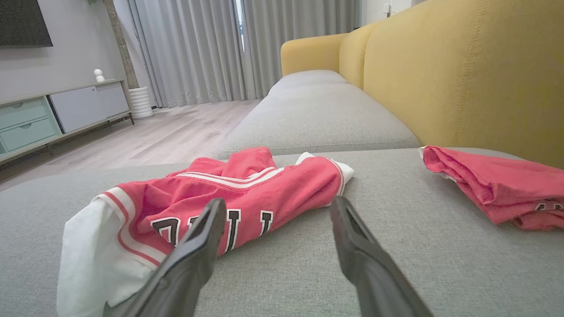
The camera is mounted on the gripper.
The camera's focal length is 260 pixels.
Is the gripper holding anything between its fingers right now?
No, nothing is between its fingers
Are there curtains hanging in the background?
Yes, grey curtains
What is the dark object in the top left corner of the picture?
A dark, flat panel on the wall, like a TV screen
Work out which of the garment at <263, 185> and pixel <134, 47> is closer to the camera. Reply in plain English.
The garment at <263, 185> is nearer.
